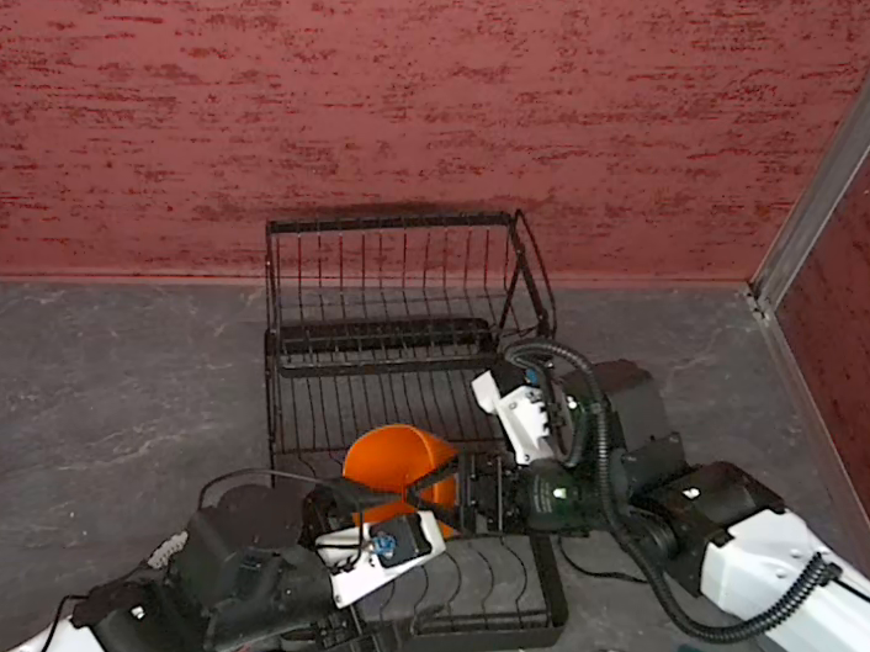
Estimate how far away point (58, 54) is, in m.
1.003
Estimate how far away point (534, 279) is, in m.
0.901
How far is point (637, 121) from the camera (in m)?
1.067
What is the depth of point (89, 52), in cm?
100.0
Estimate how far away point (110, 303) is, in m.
1.216
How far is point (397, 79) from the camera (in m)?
1.021
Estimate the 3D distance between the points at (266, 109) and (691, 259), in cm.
63.6
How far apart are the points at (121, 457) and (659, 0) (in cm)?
78.4
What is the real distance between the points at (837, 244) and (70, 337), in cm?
99.8
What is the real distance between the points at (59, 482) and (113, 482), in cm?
6.3
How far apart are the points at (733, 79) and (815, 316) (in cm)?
35.4
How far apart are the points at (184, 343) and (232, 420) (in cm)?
14.8
